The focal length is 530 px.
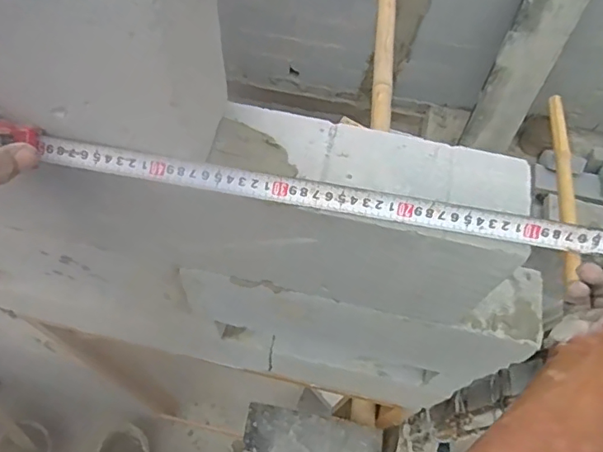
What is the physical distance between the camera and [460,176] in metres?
0.485

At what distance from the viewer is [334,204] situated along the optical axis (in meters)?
0.422

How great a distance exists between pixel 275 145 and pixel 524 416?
28.7 cm

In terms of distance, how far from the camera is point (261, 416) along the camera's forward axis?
3.944 ft

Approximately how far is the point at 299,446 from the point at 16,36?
41.93 inches

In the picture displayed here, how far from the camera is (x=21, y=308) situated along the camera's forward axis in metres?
1.128

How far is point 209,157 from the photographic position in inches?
18.06

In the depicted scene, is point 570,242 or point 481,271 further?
point 481,271

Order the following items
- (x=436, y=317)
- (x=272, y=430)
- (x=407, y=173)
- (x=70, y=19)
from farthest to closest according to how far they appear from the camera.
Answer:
(x=272, y=430) → (x=436, y=317) → (x=407, y=173) → (x=70, y=19)

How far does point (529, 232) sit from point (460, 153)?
0.106 meters

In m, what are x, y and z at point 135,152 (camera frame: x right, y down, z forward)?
(-0.132, -0.059, 0.415)

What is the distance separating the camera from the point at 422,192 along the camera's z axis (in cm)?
47.4

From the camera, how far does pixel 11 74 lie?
14.48 inches

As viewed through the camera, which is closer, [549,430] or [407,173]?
[549,430]

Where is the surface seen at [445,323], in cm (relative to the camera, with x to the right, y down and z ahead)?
(16.6, 11.4, 62.8)

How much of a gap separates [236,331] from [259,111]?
517 mm

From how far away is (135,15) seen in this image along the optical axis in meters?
0.290

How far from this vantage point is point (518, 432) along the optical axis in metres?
0.352

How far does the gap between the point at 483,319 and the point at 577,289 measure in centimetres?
21.7

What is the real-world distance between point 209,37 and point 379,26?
1599 mm

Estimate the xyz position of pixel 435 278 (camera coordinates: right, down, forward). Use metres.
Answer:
(0.130, 0.051, 0.527)

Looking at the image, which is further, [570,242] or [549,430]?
[570,242]

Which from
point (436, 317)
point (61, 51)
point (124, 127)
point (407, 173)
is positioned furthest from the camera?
point (436, 317)
